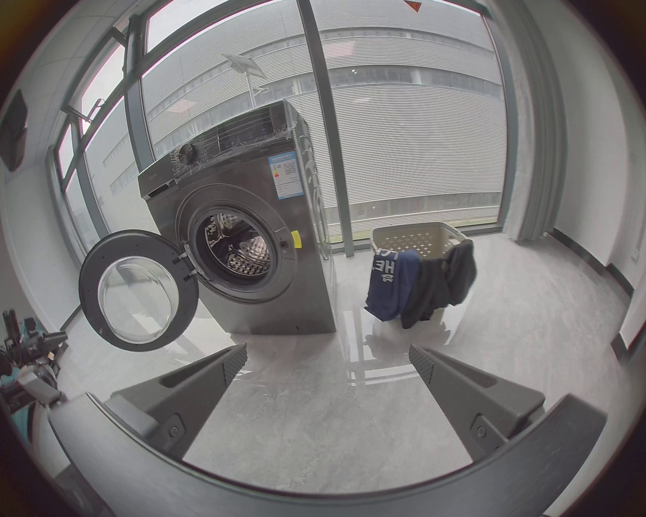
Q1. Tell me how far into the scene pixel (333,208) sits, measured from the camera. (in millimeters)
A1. ~1198 mm

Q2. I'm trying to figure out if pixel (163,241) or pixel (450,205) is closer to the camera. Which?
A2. pixel (163,241)

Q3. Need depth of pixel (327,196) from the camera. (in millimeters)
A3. ~1153 mm

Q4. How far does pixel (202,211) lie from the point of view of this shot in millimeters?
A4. ~467 mm

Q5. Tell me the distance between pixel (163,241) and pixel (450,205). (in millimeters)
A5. ~1751 mm

